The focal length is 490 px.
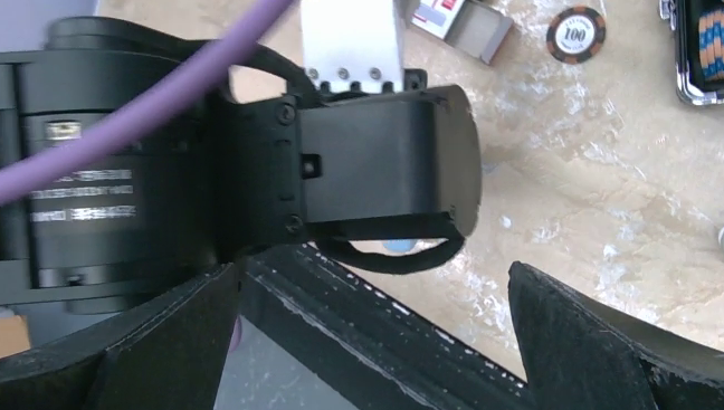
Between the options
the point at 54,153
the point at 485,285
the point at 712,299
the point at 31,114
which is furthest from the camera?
the point at 485,285

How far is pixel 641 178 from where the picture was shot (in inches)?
12.98

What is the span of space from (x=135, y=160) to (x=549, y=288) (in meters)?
0.115

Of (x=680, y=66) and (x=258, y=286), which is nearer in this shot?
(x=680, y=66)

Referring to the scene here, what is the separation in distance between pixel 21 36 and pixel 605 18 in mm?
685

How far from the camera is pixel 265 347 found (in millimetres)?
507

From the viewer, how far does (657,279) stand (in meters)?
0.328

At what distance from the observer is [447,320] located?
1.347ft

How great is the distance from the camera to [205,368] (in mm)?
119

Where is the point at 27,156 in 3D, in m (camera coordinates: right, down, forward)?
(-0.090, -0.013, 0.132)

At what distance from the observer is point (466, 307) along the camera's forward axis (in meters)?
0.401

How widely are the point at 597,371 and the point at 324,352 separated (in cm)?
40.2

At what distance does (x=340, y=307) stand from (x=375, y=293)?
43 millimetres

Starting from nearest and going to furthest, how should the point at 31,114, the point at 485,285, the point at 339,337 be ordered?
the point at 31,114
the point at 485,285
the point at 339,337

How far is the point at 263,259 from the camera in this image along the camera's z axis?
1.668 ft

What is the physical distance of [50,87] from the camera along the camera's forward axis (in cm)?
13.0

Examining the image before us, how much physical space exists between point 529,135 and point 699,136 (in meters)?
0.110

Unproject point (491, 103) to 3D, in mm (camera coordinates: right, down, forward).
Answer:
(102, -80, 381)

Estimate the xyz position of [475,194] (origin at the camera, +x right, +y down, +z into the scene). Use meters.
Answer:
(0.042, -0.004, 0.181)

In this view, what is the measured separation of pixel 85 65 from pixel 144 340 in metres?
0.083

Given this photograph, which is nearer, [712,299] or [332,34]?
[332,34]

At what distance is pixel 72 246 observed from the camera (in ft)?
0.425

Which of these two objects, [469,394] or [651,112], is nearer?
[651,112]
